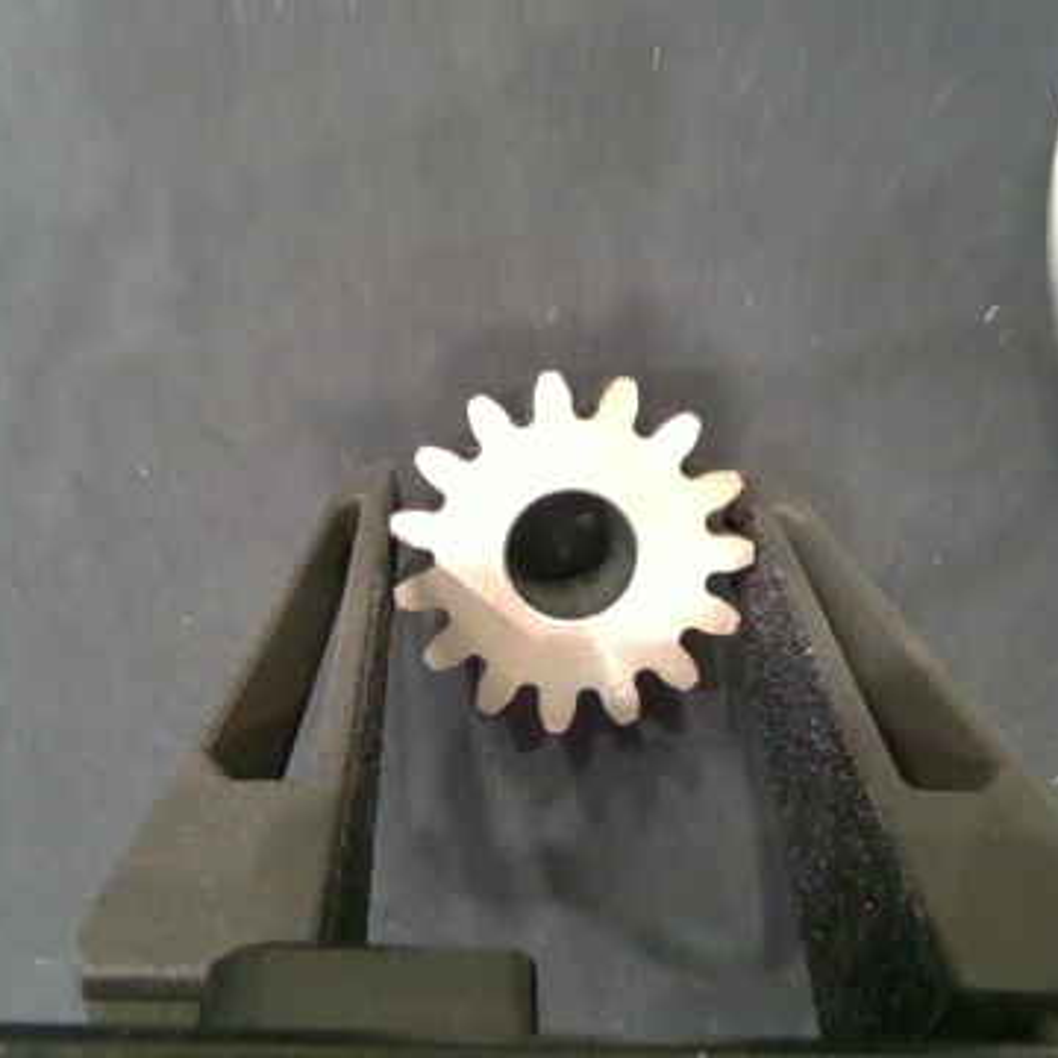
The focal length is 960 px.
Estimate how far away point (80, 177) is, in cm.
13.3
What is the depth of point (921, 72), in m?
0.131
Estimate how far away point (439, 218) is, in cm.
13.3
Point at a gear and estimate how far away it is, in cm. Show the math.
Pixel: (636, 548)
Endpoints: (483, 656), (684, 415)
Size in the image = √((684 − 483)² + (656 − 415)²) = 314 px
Real size ≈ 3.8 cm
Depth = focal length × real size / size in the image = 960 × 3.8 / 314 = 11.6 cm
